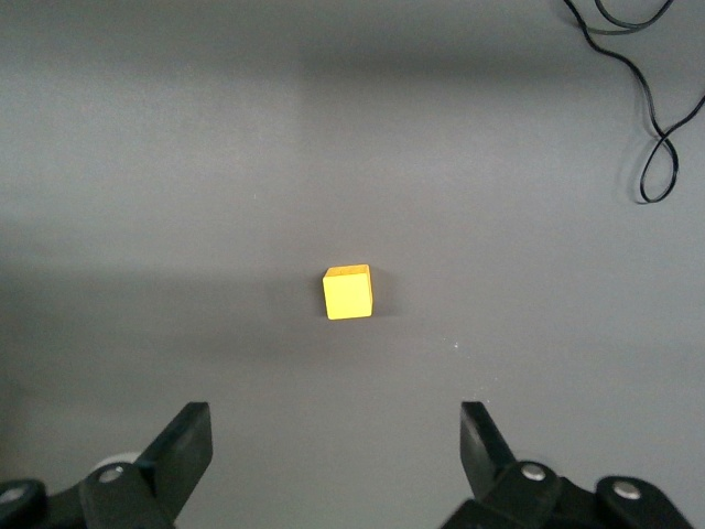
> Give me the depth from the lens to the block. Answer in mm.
480 mm
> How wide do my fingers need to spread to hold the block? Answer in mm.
52 mm
